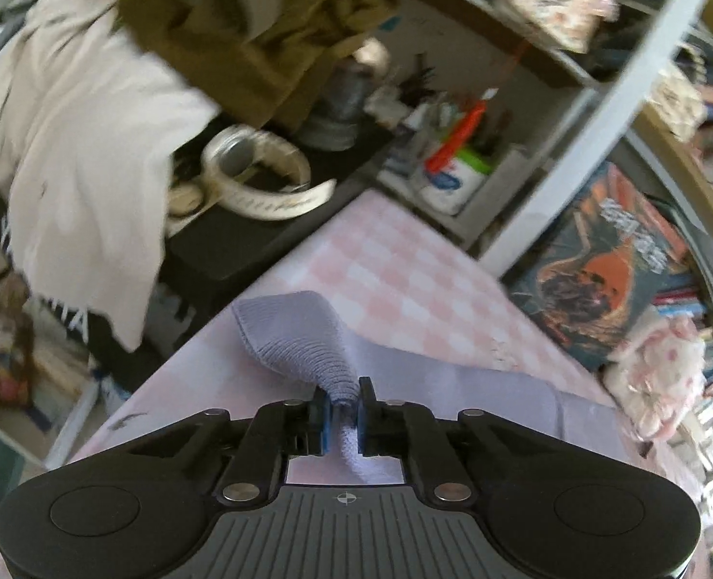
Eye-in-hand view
Judging from the image, how far is the surface at (203, 234) from the surface at (646, 314), in mm? A rough figure will do.
575
Estimate how far the pink checked bench near (396, 266) lies from the surface at (621, 503) in the physical scene. (in mm) A rough figure will do.
303
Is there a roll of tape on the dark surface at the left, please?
Yes, there is.
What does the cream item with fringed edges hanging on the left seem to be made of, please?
Fabric
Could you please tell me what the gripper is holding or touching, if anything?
A lilac piece of knitted fabric
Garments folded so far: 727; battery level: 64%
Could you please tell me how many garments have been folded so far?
727 garments
